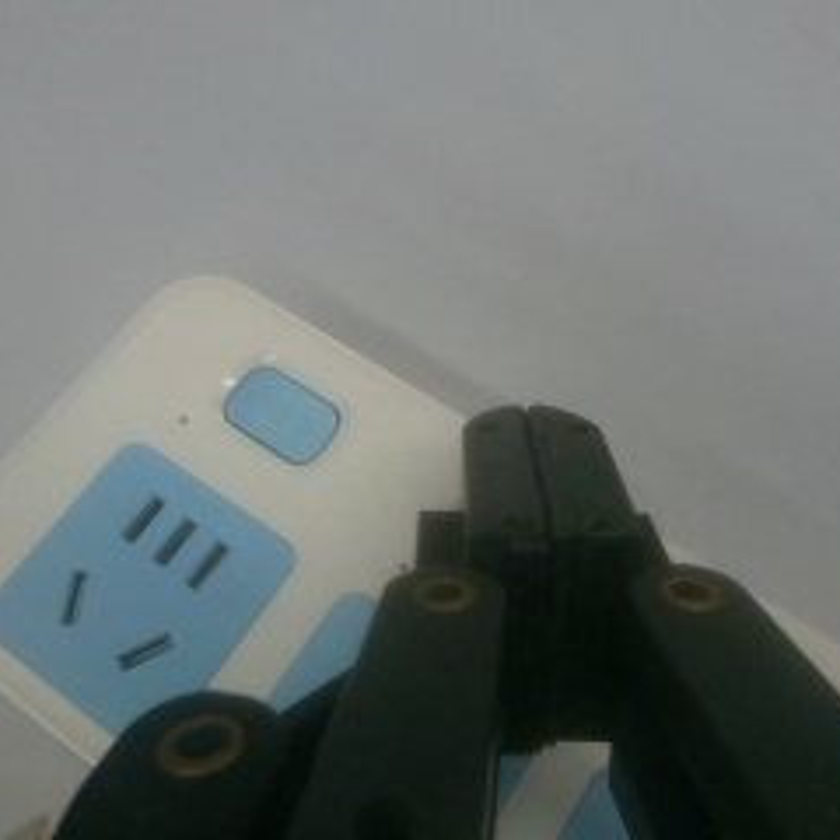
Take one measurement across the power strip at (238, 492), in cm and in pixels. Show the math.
Actual size: about 6.9 cm
Endpoints: (34, 715), (361, 359)
Apparent size = sqrt((361 - 34)^2 + (715 - 359)^2) = 483 px
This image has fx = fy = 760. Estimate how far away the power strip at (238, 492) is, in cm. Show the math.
Depth = focal length * actual size / apparent size = 760 * 6.9 / 483 = 10.9 cm
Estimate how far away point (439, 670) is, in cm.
6.1
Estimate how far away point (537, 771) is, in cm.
8.0
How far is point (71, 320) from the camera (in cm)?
16.0
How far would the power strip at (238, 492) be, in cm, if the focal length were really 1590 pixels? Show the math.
Depth = focal length * actual size / apparent size = 1590 * 6.9 / 483 = 22.7 cm
